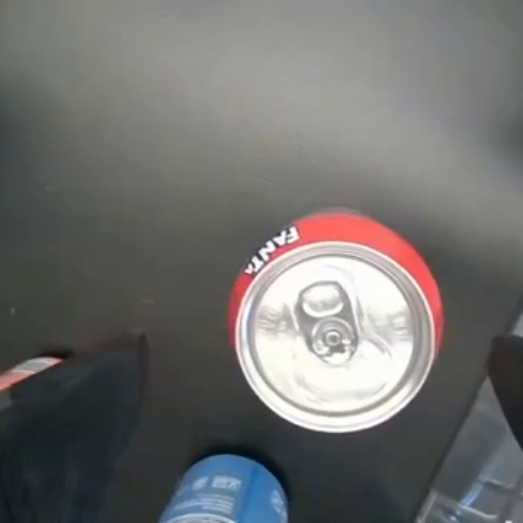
> How far must I push the gripper forward so the fingertips line up with the blue can? Tell me briefly.
82 mm more.
> does the gripper need to shift left to line up with the blue can
True or false?
true
